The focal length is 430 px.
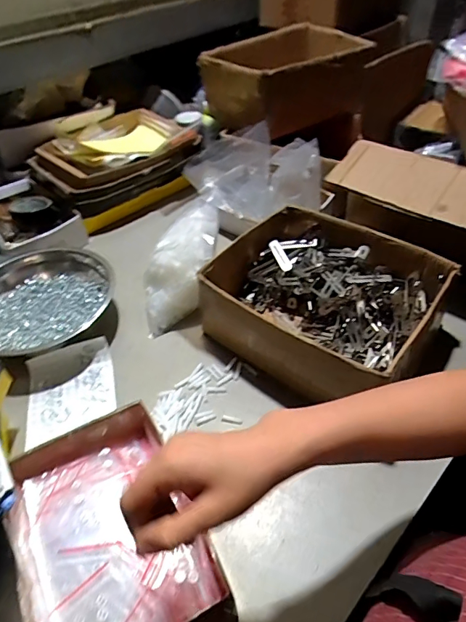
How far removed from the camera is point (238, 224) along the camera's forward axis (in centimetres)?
87.0

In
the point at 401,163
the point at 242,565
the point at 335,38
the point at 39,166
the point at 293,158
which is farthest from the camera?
the point at 335,38

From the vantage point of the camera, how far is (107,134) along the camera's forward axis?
104.5cm

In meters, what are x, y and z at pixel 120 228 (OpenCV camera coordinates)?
(-0.242, -0.178, 0.934)

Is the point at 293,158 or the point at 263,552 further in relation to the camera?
the point at 293,158

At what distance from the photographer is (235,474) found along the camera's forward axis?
1.012 feet

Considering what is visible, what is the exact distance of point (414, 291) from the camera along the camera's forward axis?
67.0cm

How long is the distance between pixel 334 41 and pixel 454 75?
550 millimetres

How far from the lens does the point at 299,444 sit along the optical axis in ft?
1.084

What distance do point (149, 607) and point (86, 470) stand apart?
164 millimetres

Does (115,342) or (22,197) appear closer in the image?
(115,342)

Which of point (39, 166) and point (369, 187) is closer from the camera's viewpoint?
point (369, 187)

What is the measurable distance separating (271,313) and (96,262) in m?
0.322

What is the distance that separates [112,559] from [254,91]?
862 millimetres

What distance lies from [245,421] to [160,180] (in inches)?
25.52

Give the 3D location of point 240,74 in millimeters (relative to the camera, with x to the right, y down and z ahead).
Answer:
(15, -477, 874)

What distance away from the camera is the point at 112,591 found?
1.370 ft

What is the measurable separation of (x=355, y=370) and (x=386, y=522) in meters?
0.175

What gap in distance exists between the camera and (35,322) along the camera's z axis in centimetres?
72.1

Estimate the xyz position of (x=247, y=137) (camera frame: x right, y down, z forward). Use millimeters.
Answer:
(31, -362, 906)

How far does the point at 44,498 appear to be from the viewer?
490 mm

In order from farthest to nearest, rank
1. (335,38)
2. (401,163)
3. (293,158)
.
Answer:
(335,38) → (293,158) → (401,163)

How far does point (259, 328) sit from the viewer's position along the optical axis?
588 mm
